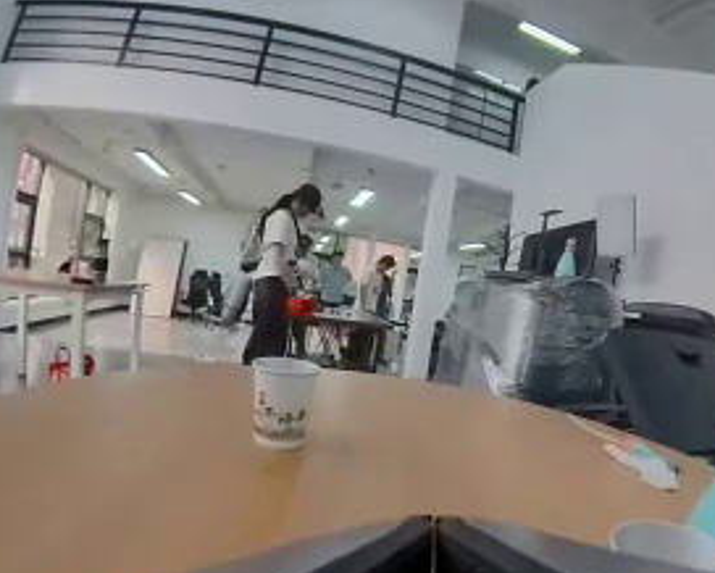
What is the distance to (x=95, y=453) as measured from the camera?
0.329 m

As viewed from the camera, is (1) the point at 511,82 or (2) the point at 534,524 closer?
(2) the point at 534,524

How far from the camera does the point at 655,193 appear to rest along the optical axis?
2.213 meters

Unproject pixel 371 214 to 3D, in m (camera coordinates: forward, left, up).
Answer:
(5.594, -0.193, 1.025)

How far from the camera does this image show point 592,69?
118.62 inches

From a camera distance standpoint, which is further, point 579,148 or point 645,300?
point 579,148

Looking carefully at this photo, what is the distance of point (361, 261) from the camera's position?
229.51 inches

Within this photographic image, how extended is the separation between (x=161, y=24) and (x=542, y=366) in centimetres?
453.6

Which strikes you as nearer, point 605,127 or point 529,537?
point 529,537

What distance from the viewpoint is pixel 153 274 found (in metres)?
6.191

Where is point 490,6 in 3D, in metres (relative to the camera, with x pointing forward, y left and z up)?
(3.842, -1.382, 3.202)

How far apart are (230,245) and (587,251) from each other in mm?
5416

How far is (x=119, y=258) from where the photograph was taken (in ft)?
19.465

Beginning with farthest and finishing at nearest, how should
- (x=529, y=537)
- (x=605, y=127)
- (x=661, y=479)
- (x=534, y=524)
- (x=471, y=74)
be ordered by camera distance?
1. (x=471, y=74)
2. (x=605, y=127)
3. (x=661, y=479)
4. (x=534, y=524)
5. (x=529, y=537)

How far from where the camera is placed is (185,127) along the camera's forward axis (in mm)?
4140

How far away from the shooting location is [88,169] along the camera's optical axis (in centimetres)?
517.5

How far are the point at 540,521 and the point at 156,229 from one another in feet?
22.777

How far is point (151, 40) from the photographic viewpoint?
3.579 metres

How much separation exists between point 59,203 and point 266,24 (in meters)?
3.745

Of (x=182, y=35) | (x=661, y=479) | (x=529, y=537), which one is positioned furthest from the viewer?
(x=182, y=35)

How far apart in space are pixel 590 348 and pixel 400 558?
1372 millimetres

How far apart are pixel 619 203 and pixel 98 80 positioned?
4.709 m

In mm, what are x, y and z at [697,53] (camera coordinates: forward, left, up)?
(3943, -4599, 3435)
